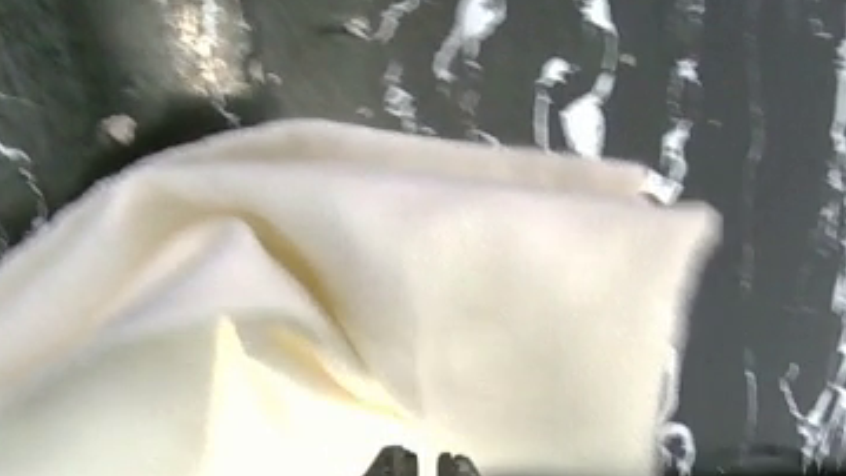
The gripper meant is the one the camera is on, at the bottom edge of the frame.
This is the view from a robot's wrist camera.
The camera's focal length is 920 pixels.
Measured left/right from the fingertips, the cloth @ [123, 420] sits 2 inches to the left.
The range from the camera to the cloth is 6 inches.
